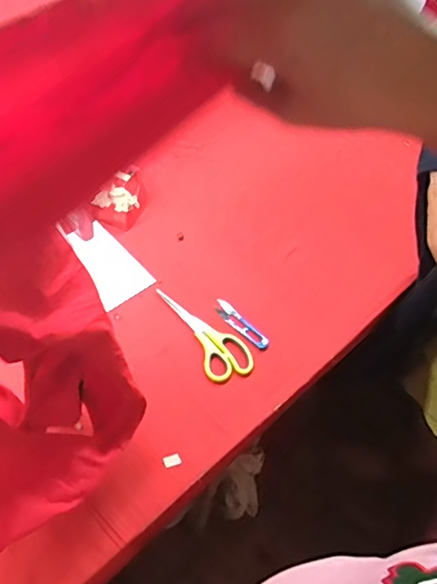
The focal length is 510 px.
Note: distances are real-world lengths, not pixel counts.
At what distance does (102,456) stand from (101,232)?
39.7 centimetres

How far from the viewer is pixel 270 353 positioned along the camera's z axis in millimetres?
777

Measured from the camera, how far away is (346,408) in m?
1.39

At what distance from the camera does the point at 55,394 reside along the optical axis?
1.960ft

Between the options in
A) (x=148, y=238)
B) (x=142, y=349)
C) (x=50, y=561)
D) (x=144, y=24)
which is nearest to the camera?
(x=144, y=24)

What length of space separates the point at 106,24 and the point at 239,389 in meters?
0.53

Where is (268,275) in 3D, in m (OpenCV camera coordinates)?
(0.090, -0.031, 0.940)

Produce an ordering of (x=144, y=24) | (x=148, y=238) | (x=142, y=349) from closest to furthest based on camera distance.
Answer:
1. (x=144, y=24)
2. (x=142, y=349)
3. (x=148, y=238)

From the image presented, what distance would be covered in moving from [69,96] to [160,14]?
96 mm

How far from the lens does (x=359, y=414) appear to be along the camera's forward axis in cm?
138.5

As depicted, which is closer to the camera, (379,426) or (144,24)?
(144,24)

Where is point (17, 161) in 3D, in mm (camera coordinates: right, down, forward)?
(-154, -100, 383)

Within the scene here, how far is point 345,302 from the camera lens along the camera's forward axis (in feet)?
3.08

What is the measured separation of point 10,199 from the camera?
401 mm

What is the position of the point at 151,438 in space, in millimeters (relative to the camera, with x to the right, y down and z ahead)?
(-88, 191, 680)

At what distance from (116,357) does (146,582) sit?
951mm

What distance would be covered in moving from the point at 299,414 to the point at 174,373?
0.78 metres

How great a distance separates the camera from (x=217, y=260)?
943 mm

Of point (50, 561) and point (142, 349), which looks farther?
point (142, 349)

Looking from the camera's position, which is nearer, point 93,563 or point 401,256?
point 93,563

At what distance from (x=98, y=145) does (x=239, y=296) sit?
0.60 m

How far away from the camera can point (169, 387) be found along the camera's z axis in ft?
2.35

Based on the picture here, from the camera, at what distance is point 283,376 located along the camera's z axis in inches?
30.03
